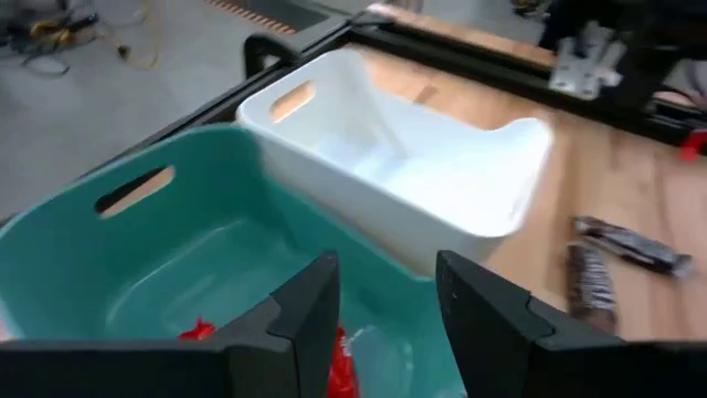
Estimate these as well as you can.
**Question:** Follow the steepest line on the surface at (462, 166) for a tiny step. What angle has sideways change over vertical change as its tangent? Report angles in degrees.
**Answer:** 11

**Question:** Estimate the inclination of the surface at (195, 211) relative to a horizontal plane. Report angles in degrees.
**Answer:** 80

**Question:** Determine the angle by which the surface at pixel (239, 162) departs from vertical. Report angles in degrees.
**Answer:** 14

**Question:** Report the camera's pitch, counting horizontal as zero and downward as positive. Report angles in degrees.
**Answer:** 46

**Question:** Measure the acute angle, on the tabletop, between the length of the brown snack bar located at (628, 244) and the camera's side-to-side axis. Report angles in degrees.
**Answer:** 32

